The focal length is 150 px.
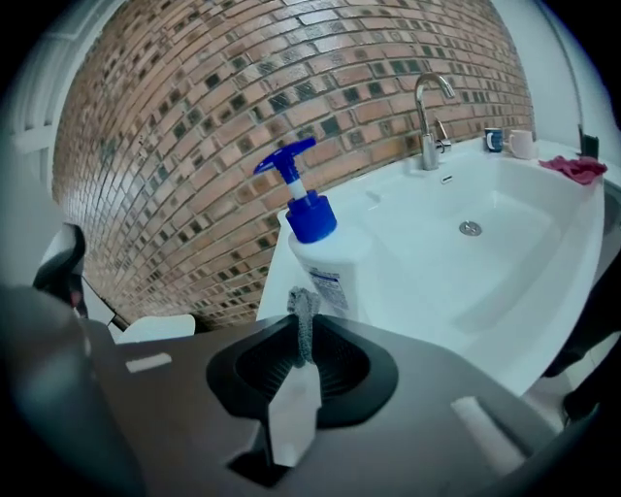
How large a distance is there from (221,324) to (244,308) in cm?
32.5

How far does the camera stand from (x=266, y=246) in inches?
20.91

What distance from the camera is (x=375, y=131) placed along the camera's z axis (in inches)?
13.30

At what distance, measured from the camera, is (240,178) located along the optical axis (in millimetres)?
401

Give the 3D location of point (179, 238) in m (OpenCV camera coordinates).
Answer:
(-0.537, -0.027, 0.494)

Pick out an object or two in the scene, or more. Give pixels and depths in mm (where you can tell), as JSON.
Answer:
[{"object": "white bottle", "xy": [330, 268], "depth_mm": 86}, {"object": "pink cloth", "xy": [573, 167]}]

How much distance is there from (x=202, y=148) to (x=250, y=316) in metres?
0.840

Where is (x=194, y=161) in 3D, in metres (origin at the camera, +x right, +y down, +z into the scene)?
(-0.358, -0.263, 0.357)

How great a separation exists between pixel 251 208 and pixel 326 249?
0.434 m

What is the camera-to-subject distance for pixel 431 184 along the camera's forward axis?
0.301m

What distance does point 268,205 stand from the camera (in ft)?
1.484

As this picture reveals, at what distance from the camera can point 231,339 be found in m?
0.066

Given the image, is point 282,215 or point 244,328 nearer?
point 244,328

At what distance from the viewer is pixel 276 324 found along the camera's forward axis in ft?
0.293

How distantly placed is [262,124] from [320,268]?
43.7cm

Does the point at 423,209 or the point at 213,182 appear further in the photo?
the point at 213,182

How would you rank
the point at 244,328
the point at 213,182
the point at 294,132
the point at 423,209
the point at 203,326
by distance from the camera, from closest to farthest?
the point at 244,328, the point at 423,209, the point at 294,132, the point at 213,182, the point at 203,326

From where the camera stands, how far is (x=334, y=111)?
0.312 metres
